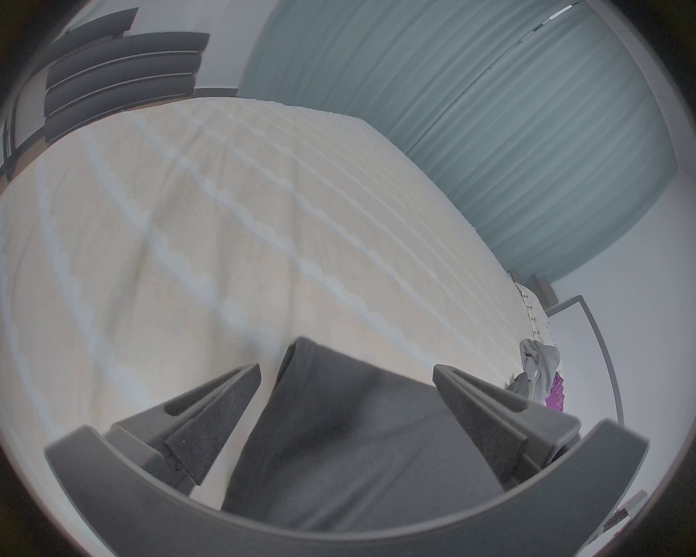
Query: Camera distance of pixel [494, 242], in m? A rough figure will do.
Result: 1.27 m.
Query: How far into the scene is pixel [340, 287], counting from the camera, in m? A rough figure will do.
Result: 0.18 m.
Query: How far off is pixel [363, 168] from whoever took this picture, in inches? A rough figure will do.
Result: 16 in.
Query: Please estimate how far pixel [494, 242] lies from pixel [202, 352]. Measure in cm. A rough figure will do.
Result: 177 cm.
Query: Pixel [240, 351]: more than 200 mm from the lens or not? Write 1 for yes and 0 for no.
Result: 0
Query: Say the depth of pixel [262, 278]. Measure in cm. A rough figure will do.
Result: 14 cm.
